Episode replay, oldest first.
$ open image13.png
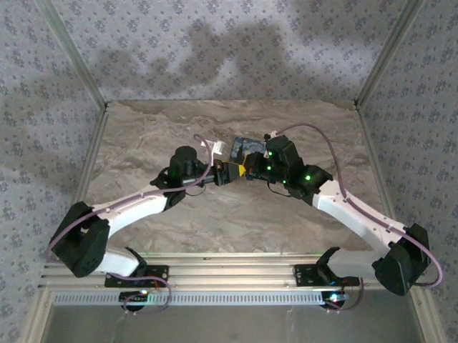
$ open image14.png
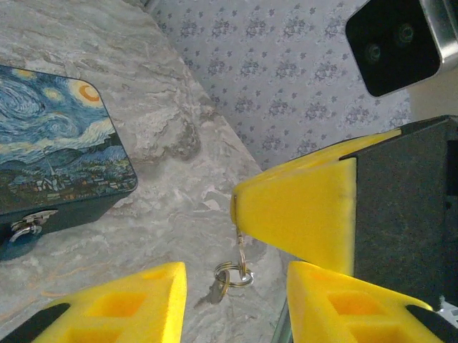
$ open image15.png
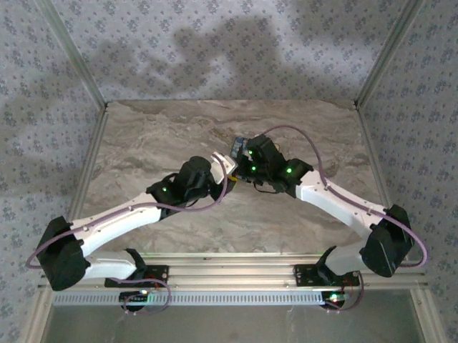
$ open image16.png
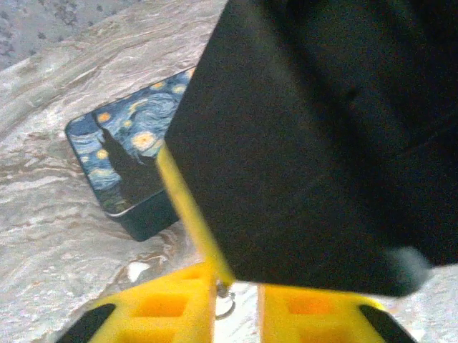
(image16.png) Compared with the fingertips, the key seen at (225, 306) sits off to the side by 0.010 m to the left.
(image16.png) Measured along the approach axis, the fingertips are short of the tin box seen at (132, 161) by 0.168 m.
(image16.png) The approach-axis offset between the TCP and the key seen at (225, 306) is 0.113 m.
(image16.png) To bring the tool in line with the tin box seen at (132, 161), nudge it left.
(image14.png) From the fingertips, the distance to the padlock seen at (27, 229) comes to 0.195 m.
